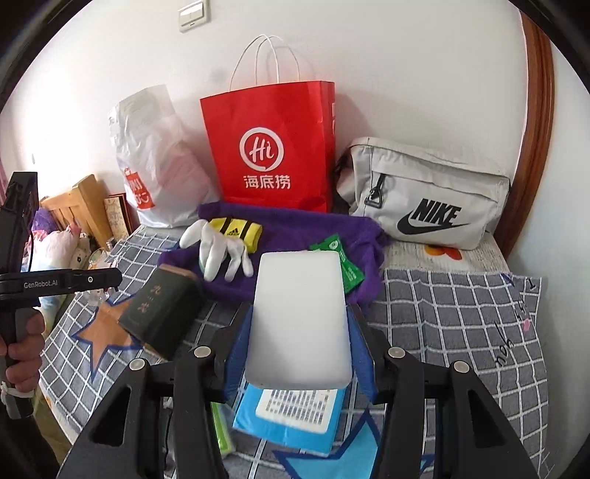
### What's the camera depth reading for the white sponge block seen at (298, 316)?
11.0 centimeters or so.

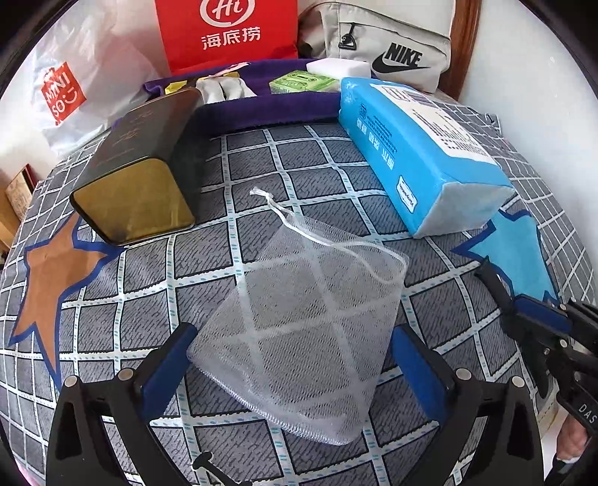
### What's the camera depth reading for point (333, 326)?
11.2 centimeters or so.

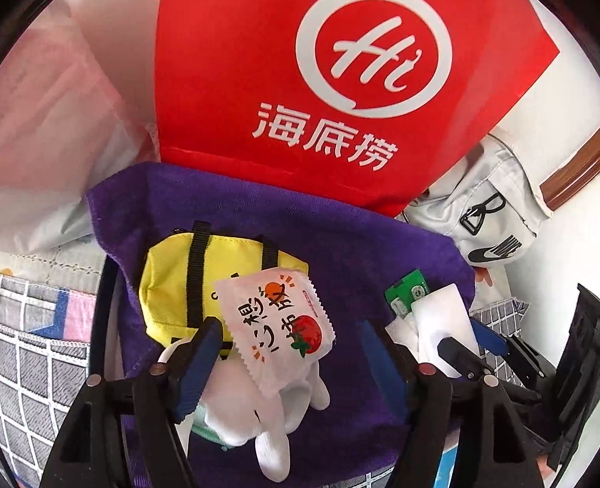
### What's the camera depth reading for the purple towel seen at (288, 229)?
18.9 centimeters or so.

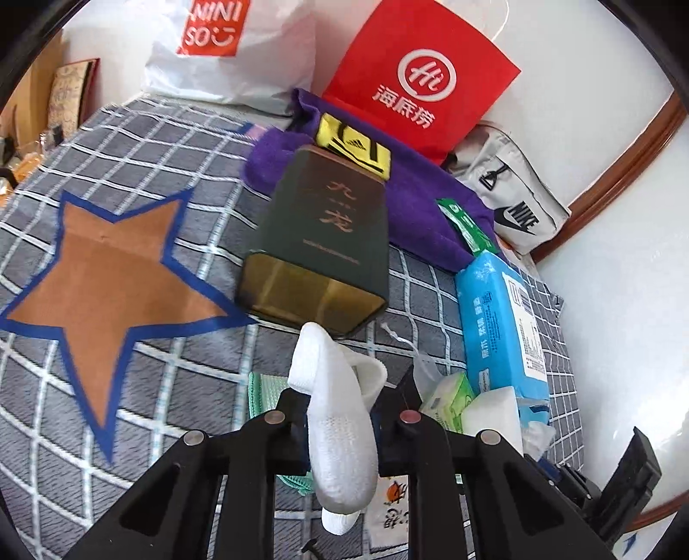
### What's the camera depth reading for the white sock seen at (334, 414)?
6.9 centimeters or so.

